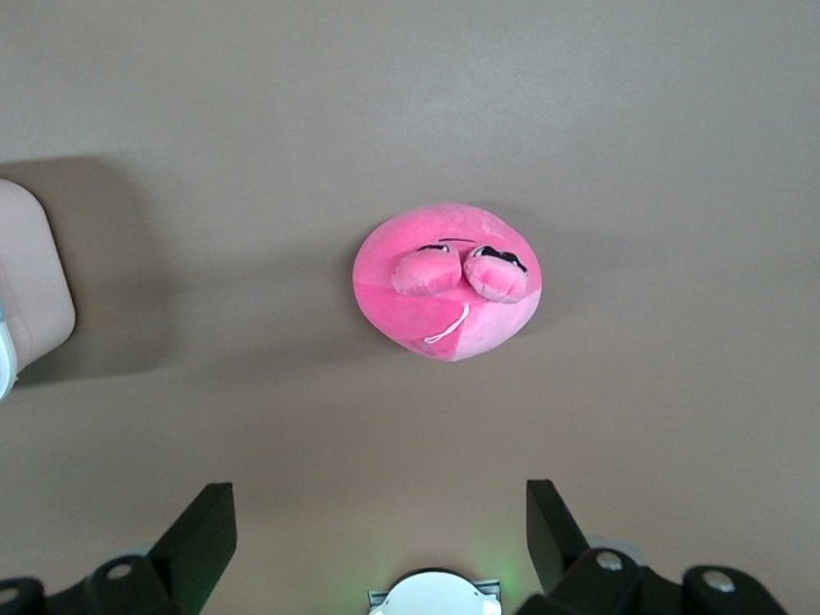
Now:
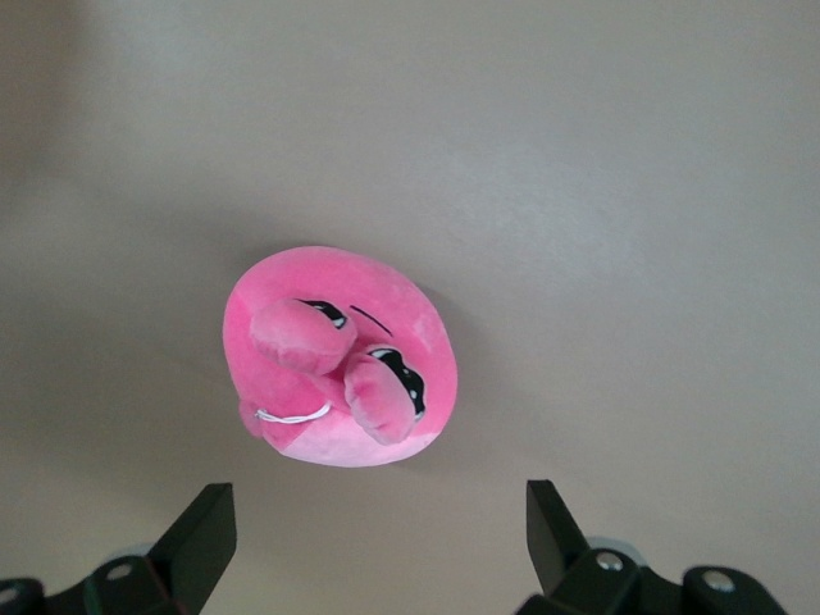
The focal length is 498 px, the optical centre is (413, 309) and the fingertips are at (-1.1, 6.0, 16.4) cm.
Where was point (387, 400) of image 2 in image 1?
[503, 273]
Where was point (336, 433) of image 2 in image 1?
[481, 320]
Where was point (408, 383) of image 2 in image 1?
[507, 259]
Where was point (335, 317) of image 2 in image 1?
[440, 247]
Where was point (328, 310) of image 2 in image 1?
[433, 247]
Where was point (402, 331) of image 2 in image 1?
[479, 235]
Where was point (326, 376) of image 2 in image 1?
[457, 286]
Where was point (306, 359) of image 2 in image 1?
[444, 279]
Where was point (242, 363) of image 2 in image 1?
[395, 318]
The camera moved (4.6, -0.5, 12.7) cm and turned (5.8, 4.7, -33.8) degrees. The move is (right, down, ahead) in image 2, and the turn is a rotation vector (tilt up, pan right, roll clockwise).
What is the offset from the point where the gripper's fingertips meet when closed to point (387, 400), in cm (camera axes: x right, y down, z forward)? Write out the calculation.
Same point in image 1: (503, 273)
Lens distortion: small
With the camera's turn undone = (503, 273) rotated by (-5.8, -4.7, 33.8) degrees = (454, 365)
Disparity in x = 454 - 387 = 67 px
Pixels from centre = 454 - 413 = 41 px
Depth = (focal length × move right - pixels from centre × move ahead) / disparity = (498 × 4.6 - 41 × 12.7) / 67 = (2290.8 - 520.7) / 67 = 1770.1 / 67 = 26.4 cm
Right of the camera = (x - centre x) × depth / focal length = (387 - 413) × 26.4 / 498 = -1.4 cm
Down from the camera = (y - centre y) × depth / focal length = (400 - 309) × 26.4 / 498 = 4.8 cm
Offset = (right, down, depth) - fingertips = (-1.4, 4.8, 26.4) - (-1.1, 6.0, 16.4) = (-0.3, -1.2, 10.0) cm
Between the fingers? no
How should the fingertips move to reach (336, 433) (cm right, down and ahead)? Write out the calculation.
Same point in image 1: (481, 320)
Lens distortion: small
With the camera's turn undone = (481, 320) rotated by (-5.8, -4.7, 33.8) degrees = (410, 392)
Disparity in x = 410 - 336 = 74 px
Pixels from centre = 410 - 413 = -3 px
Depth = (focal length × move right - pixels from centre × move ahead) / disparity = (498 × 4.6 - (-3) × 12.7) / 74 = (2290.8 - (-38.1)) / 74 = 2328.9 / 74 = 31.5 cm
Right of the camera = (x - centre x) × depth / focal length = (336 - 413) × 31.5 / 498 = -4.9 cm
Down from the camera = (y - centre y) × depth / focal length = (433 - 309) × 31.5 / 498 = 7.8 cm
Offset = (right, down, depth) - fingertips = (-4.9, 7.8, 31.5) - (-1.1, 6.0, 16.4) = (-3.8, 1.8, 15.1) cm
Between the fingers? no
